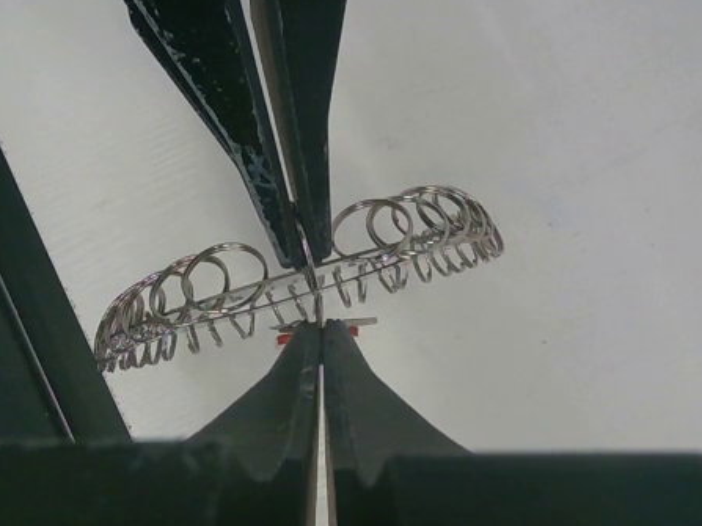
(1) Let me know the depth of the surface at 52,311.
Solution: 363 mm
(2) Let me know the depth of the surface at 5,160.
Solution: 372 mm
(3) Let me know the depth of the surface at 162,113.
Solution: 385 mm
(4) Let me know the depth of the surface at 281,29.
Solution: 112 mm
